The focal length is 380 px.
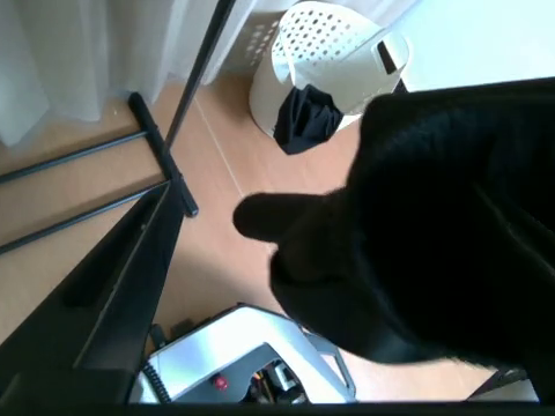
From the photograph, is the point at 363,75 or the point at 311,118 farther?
the point at 363,75

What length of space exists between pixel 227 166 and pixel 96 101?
42.4cm

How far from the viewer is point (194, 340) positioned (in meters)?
0.839

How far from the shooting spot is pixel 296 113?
103.2cm

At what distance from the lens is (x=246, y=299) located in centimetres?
117.6

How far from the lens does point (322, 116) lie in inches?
41.15

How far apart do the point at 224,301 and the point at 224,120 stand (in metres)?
0.604

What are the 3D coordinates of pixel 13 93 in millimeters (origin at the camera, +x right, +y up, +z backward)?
(-584, 255, -854)

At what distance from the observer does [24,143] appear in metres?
1.042

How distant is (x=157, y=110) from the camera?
1.223 metres

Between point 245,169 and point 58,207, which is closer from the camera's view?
point 58,207

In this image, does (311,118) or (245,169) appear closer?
(311,118)

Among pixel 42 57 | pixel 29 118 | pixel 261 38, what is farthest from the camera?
pixel 261 38

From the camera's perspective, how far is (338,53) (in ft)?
4.388

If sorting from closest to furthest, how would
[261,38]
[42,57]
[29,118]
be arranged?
[42,57] → [29,118] → [261,38]

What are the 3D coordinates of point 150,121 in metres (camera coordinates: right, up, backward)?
(-0.389, 0.265, -1.178)

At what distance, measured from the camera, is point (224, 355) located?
2.799ft

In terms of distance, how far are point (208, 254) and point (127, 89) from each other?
1.810ft

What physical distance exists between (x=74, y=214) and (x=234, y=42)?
694 mm

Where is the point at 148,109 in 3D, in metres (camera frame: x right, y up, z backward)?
(-0.407, 0.313, -1.208)

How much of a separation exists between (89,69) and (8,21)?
8.12 inches

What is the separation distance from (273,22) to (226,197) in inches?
22.04

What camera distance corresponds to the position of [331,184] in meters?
1.416
